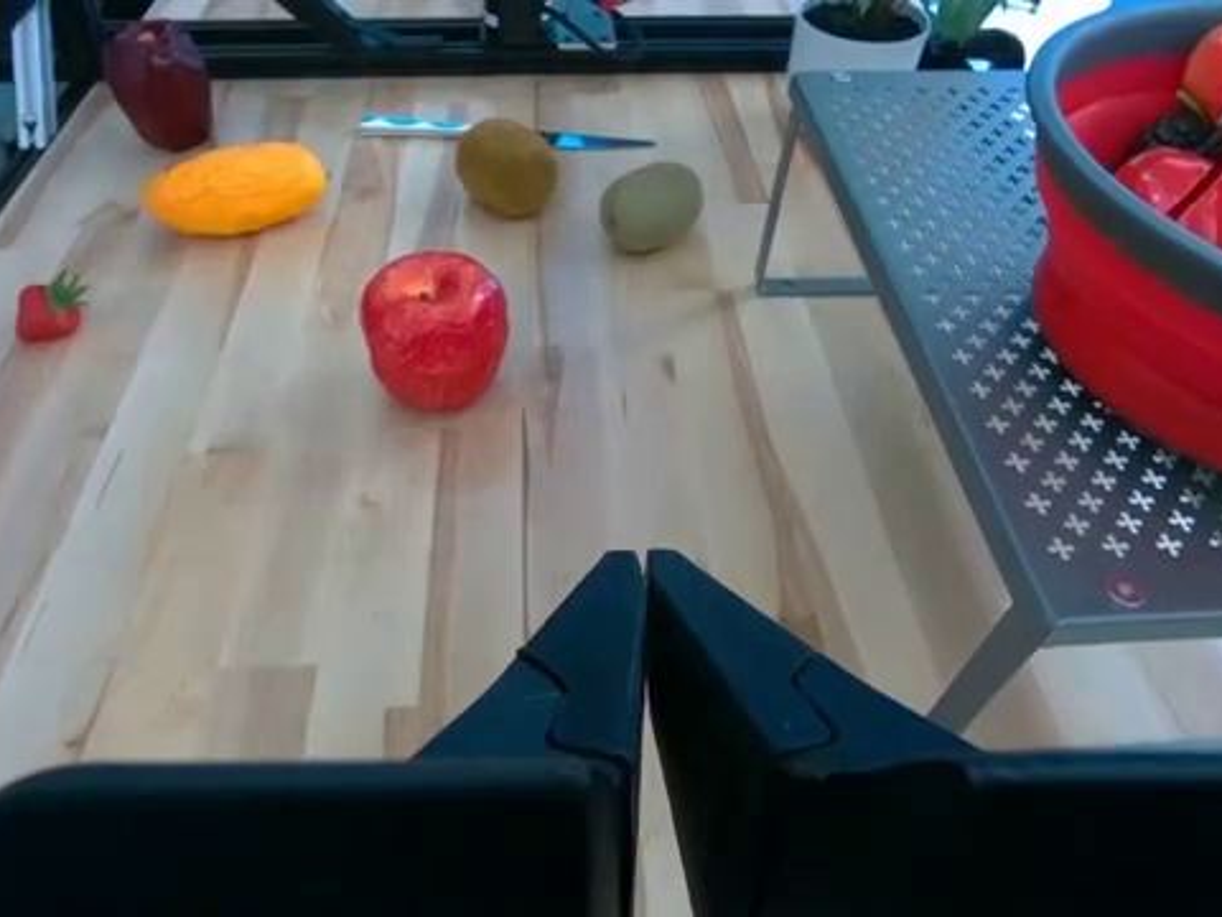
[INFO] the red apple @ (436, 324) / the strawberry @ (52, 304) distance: 252 millimeters
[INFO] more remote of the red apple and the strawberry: The strawberry
